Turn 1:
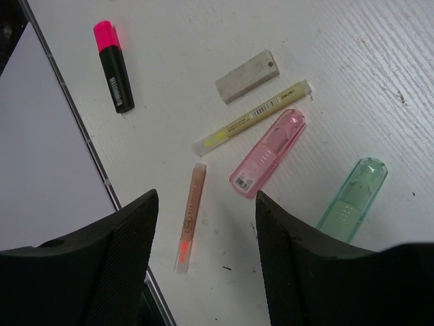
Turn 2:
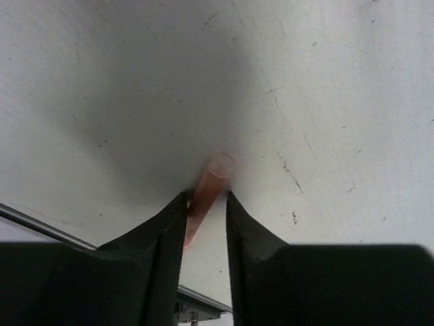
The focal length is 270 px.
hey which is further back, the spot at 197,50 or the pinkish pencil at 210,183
The pinkish pencil at 210,183.
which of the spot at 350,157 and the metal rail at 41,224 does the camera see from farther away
The metal rail at 41,224.
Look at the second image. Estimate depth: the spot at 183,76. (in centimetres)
~9.2 cm.
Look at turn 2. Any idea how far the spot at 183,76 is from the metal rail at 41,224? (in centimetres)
~14.7 cm.
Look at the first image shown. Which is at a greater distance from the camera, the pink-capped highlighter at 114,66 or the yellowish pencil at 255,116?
The pink-capped highlighter.
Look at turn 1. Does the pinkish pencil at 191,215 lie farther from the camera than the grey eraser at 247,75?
Yes.
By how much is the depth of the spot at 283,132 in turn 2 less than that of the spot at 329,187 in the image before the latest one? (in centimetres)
9.8 cm.
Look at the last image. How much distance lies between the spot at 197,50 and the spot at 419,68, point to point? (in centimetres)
~7.6 cm.
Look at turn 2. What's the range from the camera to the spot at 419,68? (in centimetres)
~9.0 cm.
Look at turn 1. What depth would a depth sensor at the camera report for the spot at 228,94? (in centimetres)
~23.6 cm.
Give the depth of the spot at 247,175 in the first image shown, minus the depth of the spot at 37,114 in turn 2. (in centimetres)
12.5 cm.
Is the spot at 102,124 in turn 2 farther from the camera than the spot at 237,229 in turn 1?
No.
